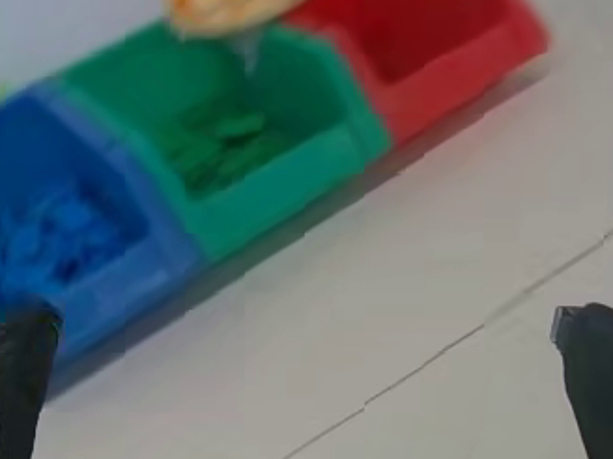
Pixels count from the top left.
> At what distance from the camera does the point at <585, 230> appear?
357 millimeters.
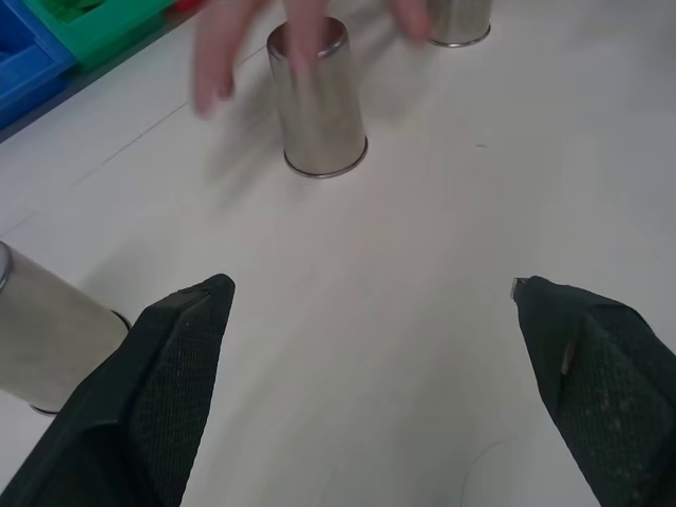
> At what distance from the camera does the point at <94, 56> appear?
380 millimeters.
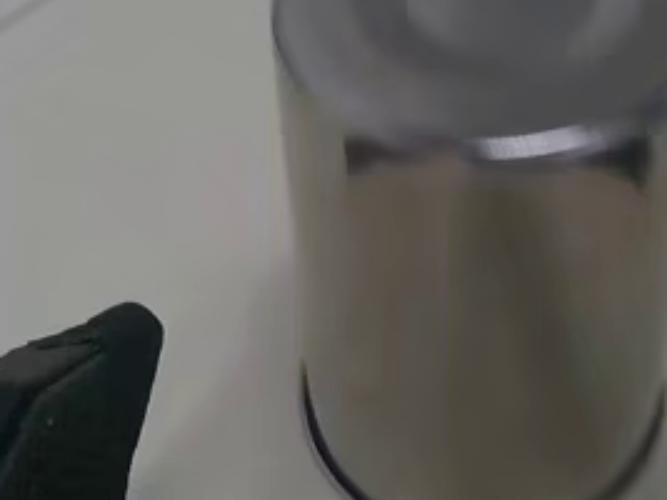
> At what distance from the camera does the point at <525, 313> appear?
111 millimeters.
